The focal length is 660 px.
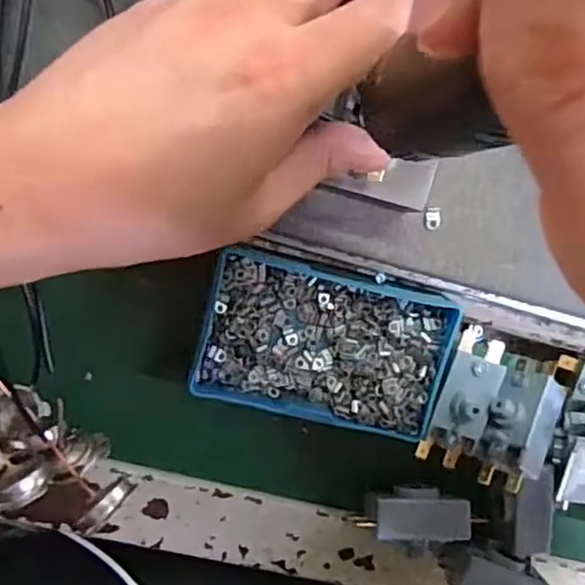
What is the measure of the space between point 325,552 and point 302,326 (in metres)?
0.120

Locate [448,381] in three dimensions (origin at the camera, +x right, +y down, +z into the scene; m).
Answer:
(0.075, 0.043, 0.314)

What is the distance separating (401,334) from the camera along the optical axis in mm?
315

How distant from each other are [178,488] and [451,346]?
5.95 inches

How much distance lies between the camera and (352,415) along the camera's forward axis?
0.314 meters

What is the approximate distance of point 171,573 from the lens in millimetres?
324

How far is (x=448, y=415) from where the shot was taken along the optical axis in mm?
315

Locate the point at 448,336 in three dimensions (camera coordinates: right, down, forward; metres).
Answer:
(0.074, 0.021, 0.312)

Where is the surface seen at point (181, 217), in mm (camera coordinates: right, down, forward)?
(-31, -21, 186)

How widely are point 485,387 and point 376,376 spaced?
0.053 m

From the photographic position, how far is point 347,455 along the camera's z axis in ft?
1.129

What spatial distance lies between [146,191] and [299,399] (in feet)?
0.555

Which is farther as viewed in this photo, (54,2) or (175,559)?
(175,559)

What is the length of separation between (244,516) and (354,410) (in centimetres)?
7.9

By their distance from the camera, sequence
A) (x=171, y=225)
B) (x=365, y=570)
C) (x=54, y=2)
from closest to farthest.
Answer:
(x=171, y=225), (x=54, y=2), (x=365, y=570)

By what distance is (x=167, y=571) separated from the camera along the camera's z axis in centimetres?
32.5

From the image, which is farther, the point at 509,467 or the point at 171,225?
the point at 509,467

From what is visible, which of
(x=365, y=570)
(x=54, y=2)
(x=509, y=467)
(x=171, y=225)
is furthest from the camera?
(x=365, y=570)

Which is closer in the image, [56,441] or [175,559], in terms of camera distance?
[56,441]

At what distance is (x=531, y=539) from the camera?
0.327 metres

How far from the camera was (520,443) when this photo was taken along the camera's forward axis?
12.14 inches

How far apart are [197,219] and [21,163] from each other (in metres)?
0.049

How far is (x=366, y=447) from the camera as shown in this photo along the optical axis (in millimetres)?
345
